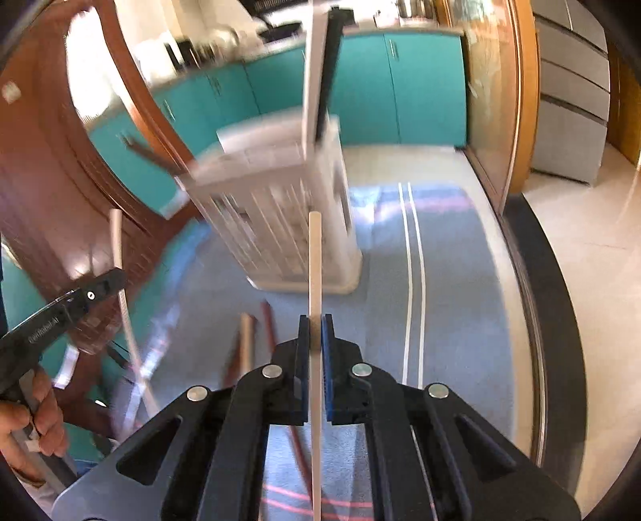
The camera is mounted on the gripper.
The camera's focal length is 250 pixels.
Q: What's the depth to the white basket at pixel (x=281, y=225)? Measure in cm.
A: 21.8
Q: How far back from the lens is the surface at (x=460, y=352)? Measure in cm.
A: 17.6
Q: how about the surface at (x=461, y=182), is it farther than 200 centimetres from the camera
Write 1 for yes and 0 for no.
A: 0
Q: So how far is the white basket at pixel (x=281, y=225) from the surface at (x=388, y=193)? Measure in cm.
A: 19.4
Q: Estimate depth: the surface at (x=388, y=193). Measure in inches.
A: 13.4
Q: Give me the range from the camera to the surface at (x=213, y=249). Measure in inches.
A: 13.9
